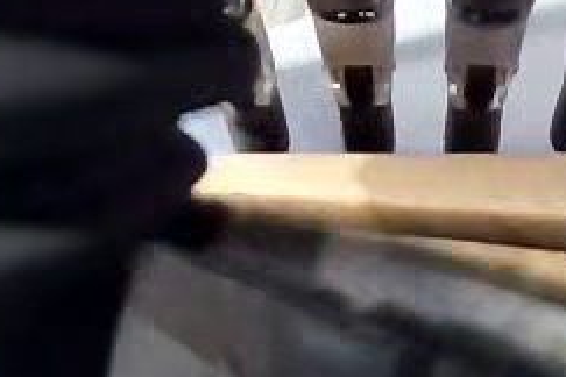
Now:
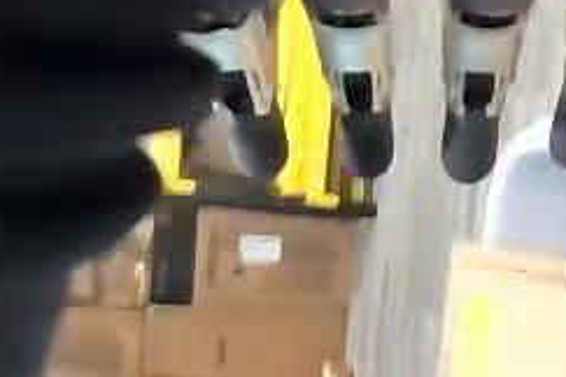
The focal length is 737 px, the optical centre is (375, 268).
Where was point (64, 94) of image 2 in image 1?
on the gripper
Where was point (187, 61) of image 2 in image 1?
on the gripper
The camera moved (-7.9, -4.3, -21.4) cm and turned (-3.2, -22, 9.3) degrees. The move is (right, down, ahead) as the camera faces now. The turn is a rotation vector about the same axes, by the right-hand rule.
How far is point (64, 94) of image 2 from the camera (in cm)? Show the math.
Same point in image 1: it moves with the camera, so can't triangulate
Depth by eye ≈ 6.0 cm
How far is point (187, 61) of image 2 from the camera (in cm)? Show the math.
Same point in image 1: it moves with the camera, so can't triangulate
Depth by eye ≈ 6.9 cm
